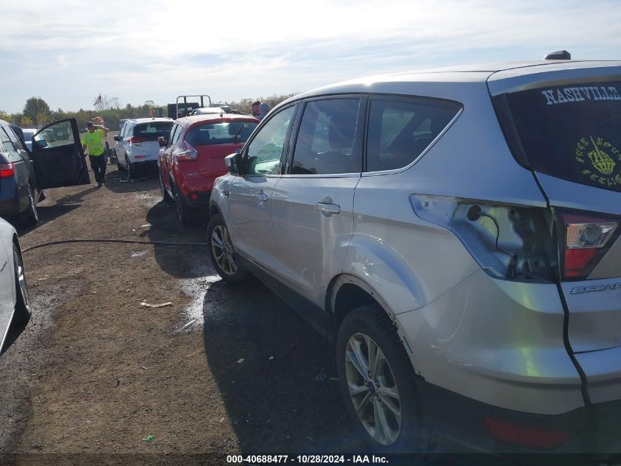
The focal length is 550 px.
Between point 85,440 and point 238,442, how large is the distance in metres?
0.95

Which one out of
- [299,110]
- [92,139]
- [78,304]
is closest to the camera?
[299,110]

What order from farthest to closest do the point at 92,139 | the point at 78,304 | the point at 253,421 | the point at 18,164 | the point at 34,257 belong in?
the point at 92,139, the point at 18,164, the point at 34,257, the point at 78,304, the point at 253,421

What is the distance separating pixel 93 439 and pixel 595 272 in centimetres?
292

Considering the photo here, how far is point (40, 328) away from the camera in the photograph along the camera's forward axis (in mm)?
5060

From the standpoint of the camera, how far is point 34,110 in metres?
53.2

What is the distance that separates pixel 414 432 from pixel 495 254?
933 millimetres

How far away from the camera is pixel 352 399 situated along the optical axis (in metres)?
3.01

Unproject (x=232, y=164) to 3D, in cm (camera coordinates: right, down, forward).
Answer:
(-71, -62, 495)

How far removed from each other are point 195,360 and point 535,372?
114 inches

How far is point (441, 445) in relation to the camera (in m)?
2.45

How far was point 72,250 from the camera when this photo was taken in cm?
792

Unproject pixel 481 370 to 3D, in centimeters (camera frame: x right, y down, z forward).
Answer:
(66, 53, 211)

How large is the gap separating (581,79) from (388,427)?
1.84m

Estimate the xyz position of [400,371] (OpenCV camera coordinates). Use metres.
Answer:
(0.41, 0.63, 2.49)

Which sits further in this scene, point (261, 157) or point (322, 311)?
point (261, 157)

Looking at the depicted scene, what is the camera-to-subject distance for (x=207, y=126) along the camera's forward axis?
28.5ft

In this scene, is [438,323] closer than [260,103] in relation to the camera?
Yes

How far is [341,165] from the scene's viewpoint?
10.6ft

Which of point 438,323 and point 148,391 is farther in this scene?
point 148,391

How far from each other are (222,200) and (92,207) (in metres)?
7.50

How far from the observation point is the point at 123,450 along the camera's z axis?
3196 mm

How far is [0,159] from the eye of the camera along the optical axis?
28.0 ft
